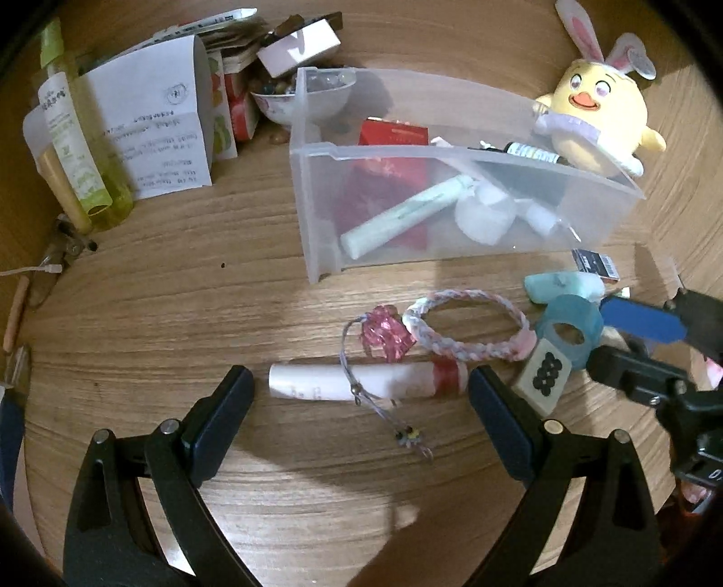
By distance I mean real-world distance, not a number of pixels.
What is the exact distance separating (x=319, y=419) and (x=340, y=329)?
4.5cm

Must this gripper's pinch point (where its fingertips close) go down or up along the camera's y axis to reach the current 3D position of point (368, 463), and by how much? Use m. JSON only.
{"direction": "down", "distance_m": 0.036}

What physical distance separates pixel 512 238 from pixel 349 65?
0.277 metres

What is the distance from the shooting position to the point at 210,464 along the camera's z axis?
6.4cm

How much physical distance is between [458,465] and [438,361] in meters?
0.049

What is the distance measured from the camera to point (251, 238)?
0.166m

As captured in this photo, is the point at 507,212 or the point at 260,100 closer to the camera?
the point at 507,212

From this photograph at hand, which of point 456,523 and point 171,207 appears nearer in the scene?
point 456,523

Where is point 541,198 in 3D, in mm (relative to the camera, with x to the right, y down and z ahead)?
(99, -52, 124)

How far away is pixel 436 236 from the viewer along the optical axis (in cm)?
14.1

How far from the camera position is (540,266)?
0.167m

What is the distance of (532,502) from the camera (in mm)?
40

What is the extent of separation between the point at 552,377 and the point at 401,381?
7.5 centimetres

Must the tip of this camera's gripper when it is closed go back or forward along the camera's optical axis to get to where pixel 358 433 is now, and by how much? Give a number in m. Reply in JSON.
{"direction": "back", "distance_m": 0.023}

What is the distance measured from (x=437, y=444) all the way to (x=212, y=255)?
16.4 centimetres

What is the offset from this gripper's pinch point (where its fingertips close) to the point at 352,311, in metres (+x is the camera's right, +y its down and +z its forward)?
(-0.004, -0.025, 0.010)

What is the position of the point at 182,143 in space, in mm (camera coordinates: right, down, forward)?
(-139, -116, 160)

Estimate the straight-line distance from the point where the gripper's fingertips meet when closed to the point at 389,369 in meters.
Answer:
0.024

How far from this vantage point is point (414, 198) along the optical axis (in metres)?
0.114

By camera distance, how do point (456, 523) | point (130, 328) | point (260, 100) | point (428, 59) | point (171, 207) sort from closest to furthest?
1. point (456, 523)
2. point (130, 328)
3. point (171, 207)
4. point (260, 100)
5. point (428, 59)

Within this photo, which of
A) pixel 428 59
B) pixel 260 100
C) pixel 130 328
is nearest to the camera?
pixel 130 328

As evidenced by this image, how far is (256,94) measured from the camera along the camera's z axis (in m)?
0.196

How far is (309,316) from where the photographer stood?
0.452 ft

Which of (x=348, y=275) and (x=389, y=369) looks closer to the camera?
(x=389, y=369)

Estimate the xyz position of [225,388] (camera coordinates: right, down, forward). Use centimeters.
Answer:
(-5.0, 3.5, 8.9)

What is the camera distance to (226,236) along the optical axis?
0.544ft

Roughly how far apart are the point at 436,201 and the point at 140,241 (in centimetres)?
20.9
